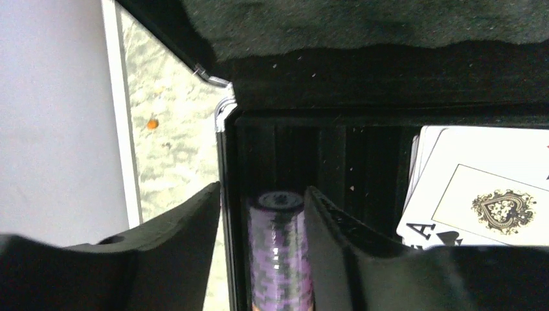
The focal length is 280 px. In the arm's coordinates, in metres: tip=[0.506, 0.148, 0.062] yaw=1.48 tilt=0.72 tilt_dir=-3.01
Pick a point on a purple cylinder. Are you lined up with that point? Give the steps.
Purple cylinder: pixel (279, 260)
Where the gripper would land if lowered straight down: (273, 176)
Gap right in the picture ≈ 0.010 m
Gap up in the picture ≈ -0.040 m
Picture right, in the arm's axes = (cos(yaw), sin(yaw)) = (cos(1.48), sin(1.48)) = (0.091, 0.996)
Picture up, in the arm's axes = (-sin(yaw), cos(yaw)) = (-0.996, 0.091)
Move = gap right * picture right + gap up * picture up = 0.010 * (0.091, 0.996) + (-0.040) * (-0.996, 0.091) = (0.041, 0.006) m
New position = tip + move = (0.506, 0.148) + (0.041, 0.006) = (0.547, 0.154) m
Length of the move = sqrt(0.041^2 + 0.006^2) = 0.041 m
Lined up (within 0.02 m)? 0.041 >= 0.02, so no
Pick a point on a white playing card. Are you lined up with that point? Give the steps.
White playing card: pixel (504, 153)
Where the gripper would land if lowered straight down: (273, 176)
Gap right in the picture ≈ 0.119 m
Gap up in the picture ≈ 0.022 m
Picture right, in the arm's axes = (cos(yaw), sin(yaw)) = (cos(1.48), sin(1.48)) = (0.091, 0.996)
Picture up, in the arm's axes = (-sin(yaw), cos(yaw)) = (-0.996, 0.091)
Move = gap right * picture right + gap up * picture up = 0.119 * (0.091, 0.996) + 0.022 * (-0.996, 0.091) = (-0.011, 0.121) m
New position = tip + move = (0.506, 0.148) + (-0.011, 0.121) = (0.495, 0.269) m
Length of the move = sqrt((-0.011)^2 + 0.121^2) = 0.121 m
Lined up (within 0.02 m)? 0.121 >= 0.02, so no
